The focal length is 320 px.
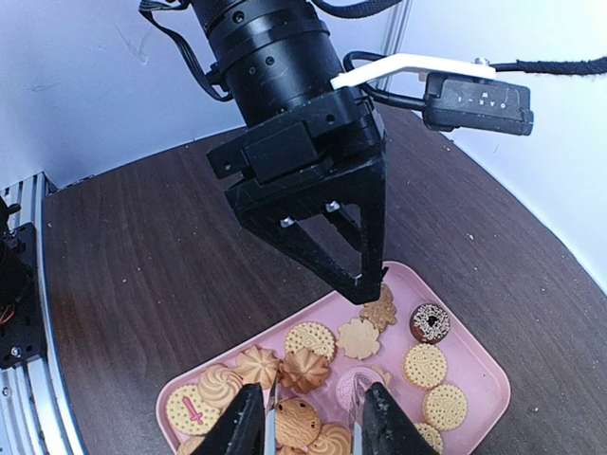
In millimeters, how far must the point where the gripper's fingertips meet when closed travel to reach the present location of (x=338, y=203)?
73

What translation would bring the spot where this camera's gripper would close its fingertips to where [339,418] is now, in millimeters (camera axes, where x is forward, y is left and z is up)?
(157, -26, -117)

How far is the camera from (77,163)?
433mm

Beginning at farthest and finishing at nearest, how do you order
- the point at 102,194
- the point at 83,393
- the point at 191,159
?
the point at 191,159
the point at 102,194
the point at 83,393

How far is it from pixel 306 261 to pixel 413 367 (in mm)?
207

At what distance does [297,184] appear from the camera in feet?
0.403

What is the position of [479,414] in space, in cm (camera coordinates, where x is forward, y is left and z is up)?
(25.7, -17.5, -19.4)

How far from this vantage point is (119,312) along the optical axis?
0.289 metres

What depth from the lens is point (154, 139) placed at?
0.491 metres

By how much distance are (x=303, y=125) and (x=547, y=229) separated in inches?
21.48

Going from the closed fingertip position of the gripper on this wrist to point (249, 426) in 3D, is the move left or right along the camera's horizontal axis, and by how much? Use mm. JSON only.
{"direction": "left", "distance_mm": 17}

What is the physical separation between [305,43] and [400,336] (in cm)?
28.6

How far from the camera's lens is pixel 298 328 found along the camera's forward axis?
0.972 feet

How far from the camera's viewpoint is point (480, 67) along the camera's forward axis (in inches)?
4.41

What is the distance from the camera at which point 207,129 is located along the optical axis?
1.769 ft

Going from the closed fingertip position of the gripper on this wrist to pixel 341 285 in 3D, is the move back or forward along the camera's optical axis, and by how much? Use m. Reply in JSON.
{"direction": "forward", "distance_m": 0.064}

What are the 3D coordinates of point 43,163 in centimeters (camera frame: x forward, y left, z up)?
(39.4, 43.2, 10.0)

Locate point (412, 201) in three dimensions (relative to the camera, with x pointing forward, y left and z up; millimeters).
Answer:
(449, -150, 34)

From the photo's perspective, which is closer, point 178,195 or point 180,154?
point 178,195

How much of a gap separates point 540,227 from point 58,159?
0.818m

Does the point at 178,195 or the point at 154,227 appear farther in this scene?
the point at 178,195

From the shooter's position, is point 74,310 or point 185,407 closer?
point 185,407

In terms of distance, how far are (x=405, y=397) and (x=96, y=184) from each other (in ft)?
1.575

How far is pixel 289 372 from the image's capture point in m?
0.261

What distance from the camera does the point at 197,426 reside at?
226mm

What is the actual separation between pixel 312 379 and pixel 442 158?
44.5 centimetres

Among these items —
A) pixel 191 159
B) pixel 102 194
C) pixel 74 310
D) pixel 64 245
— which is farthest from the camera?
pixel 191 159
